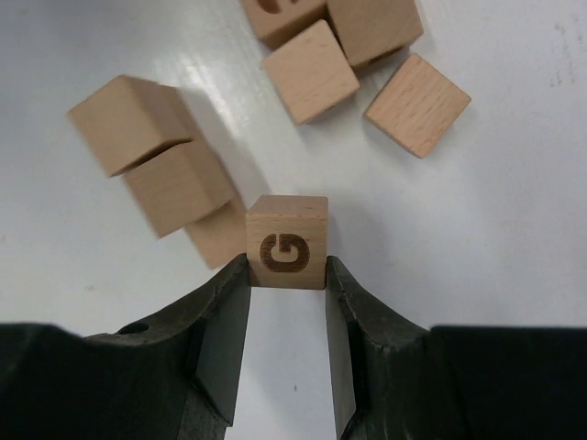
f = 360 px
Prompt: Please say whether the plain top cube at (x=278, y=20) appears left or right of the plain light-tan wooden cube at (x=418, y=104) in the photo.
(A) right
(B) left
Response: B

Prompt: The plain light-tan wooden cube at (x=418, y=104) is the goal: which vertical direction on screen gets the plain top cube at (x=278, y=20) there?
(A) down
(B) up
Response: A

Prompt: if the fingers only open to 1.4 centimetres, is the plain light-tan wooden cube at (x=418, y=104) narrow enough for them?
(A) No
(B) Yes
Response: A

